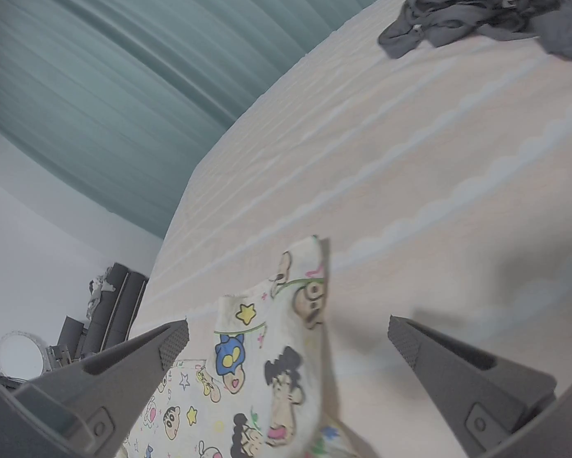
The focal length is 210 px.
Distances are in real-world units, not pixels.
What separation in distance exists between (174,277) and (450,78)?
59.6 cm

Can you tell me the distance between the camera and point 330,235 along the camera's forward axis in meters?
0.191

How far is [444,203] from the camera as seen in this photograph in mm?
126

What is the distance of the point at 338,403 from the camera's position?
113 millimetres

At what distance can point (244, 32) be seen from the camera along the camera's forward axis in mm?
869

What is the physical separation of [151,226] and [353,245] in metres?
2.424

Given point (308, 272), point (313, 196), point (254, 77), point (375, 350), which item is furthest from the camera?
point (254, 77)

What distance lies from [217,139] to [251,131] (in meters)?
0.889

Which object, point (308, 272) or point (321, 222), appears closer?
point (308, 272)

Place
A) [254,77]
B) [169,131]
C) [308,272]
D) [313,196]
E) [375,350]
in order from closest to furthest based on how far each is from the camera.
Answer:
[375,350] < [308,272] < [313,196] < [254,77] < [169,131]

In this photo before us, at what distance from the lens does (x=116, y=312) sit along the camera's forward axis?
1.479 m

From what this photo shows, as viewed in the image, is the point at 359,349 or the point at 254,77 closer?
the point at 359,349

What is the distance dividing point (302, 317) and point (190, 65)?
4.709ft

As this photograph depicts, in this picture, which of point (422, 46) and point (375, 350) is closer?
point (375, 350)

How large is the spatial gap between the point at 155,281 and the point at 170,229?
270 mm

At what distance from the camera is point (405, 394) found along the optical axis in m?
0.091

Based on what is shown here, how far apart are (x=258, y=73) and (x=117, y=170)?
4.686 feet

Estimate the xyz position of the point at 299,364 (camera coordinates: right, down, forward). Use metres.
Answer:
(0.009, 0.085, 0.122)

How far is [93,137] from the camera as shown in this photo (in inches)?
48.76

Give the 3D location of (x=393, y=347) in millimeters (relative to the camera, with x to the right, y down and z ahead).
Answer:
(63, 70, 110)

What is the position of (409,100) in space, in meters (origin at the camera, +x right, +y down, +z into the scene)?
(0.136, -0.139, 0.190)

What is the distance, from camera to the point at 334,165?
0.770 ft

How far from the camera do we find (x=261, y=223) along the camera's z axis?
29.0 centimetres
